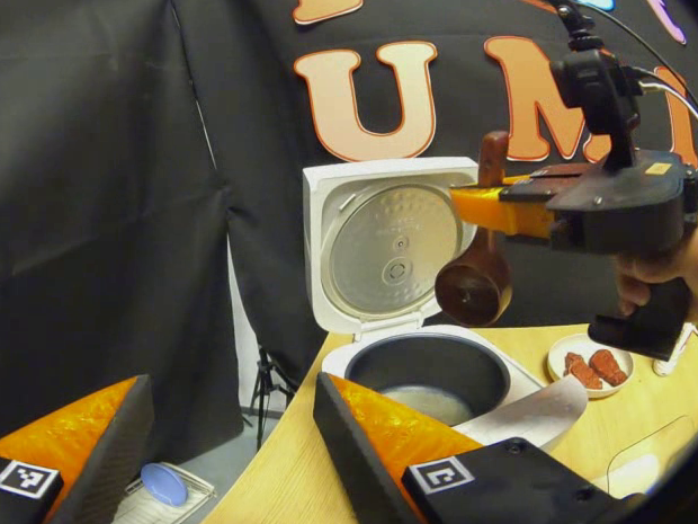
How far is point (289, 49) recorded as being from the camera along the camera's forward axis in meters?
0.745

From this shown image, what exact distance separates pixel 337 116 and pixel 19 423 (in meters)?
0.979

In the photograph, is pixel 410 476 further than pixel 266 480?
No

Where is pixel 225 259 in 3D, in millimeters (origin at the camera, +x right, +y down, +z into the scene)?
(-343, -6, 963)

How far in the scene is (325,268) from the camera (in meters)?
0.434

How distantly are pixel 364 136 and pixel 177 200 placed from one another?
46.8 centimetres

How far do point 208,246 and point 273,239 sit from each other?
0.181 m

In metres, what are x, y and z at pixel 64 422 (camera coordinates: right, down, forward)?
(-0.086, 0.065, 0.081)

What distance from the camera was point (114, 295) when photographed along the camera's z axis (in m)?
0.573

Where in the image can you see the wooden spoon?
(474,283)

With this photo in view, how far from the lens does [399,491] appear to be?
0.077 meters

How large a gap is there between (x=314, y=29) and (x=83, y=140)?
0.616 metres

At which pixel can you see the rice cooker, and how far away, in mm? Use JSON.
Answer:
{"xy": [429, 356], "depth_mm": 517}

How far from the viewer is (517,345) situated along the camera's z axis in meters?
0.679

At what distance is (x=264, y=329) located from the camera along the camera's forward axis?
1.076 metres

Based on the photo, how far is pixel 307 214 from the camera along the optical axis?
0.393m

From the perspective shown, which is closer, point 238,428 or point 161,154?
point 161,154

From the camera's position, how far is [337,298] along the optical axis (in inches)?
18.33
